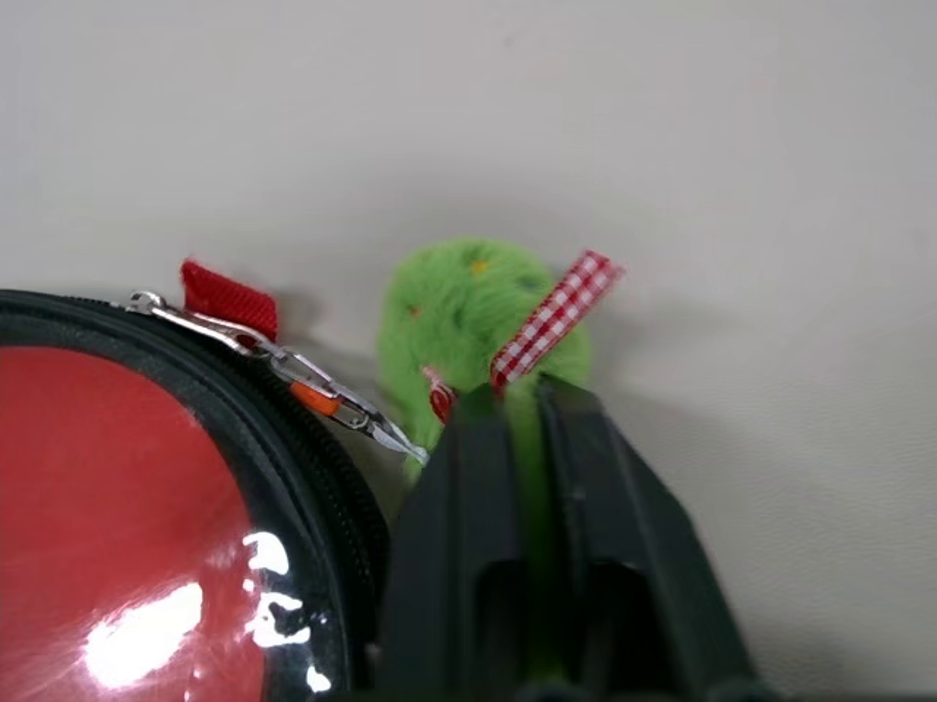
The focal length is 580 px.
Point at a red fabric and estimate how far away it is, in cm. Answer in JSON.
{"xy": [215, 296], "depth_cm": 11.9}
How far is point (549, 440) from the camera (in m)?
0.077
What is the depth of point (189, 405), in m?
0.107
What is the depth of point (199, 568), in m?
0.105
